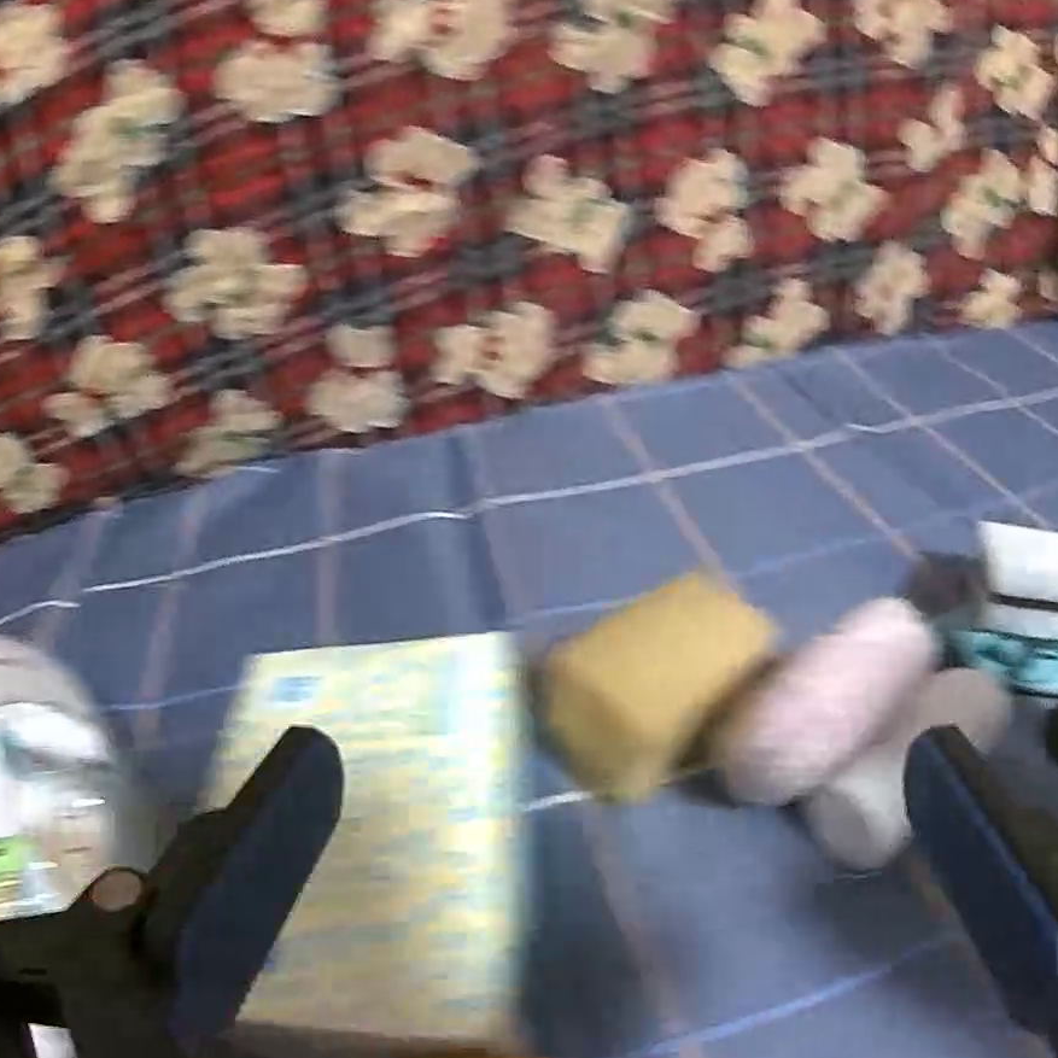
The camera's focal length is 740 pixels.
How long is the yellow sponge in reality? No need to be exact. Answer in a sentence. The longest side of the yellow sponge is approximately 8 centimeters.
